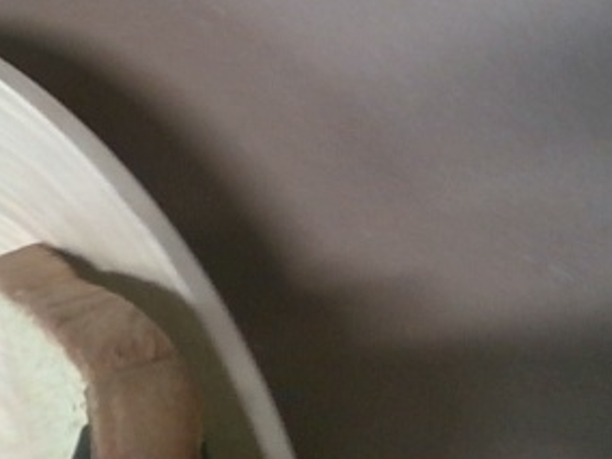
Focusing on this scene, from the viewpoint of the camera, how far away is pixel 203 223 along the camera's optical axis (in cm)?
23.6

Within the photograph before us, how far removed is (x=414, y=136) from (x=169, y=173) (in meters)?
0.077

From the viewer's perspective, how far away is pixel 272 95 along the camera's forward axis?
21.2cm

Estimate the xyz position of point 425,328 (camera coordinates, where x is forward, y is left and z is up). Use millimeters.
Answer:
(209, -28, -24)

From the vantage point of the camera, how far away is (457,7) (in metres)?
0.182

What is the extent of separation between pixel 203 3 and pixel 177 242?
0.216ft

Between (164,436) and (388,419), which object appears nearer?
(164,436)

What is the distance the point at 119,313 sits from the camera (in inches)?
6.76

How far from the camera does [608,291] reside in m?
0.184

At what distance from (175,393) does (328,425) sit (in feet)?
0.309

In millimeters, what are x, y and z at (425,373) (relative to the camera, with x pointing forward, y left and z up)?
(213, -29, -35)

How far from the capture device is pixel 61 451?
237 millimetres

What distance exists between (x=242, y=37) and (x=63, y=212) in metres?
0.070

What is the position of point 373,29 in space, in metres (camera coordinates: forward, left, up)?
(0.193, -0.015, 0.046)

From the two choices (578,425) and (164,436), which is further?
(578,425)

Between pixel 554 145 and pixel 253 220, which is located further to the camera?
pixel 253 220

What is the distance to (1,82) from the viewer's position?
0.202 m

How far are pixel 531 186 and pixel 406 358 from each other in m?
0.056

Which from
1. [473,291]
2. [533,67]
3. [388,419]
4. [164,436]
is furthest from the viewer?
[388,419]

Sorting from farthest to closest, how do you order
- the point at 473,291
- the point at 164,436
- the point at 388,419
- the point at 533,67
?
the point at 388,419, the point at 473,291, the point at 533,67, the point at 164,436

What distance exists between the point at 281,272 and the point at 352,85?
5.6 centimetres

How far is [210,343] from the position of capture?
0.646ft

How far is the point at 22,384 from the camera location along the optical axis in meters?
0.260
